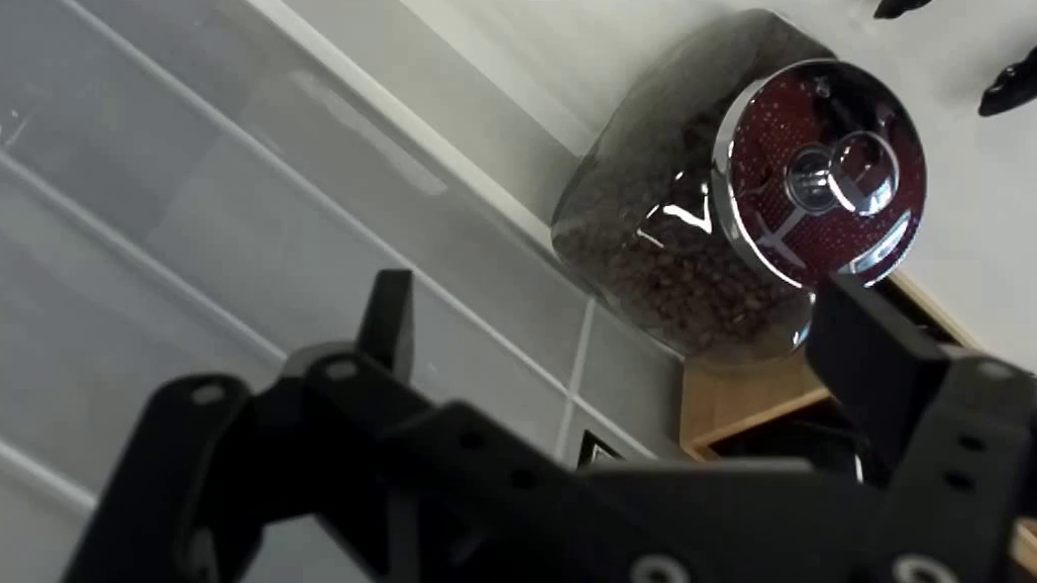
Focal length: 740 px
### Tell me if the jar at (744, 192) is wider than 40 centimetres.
no

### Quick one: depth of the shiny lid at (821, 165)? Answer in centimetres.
Around 40.3 centimetres.

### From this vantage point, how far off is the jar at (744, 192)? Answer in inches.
It's about 15.6 inches away.

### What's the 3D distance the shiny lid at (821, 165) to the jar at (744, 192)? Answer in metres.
roughly 0.047 metres

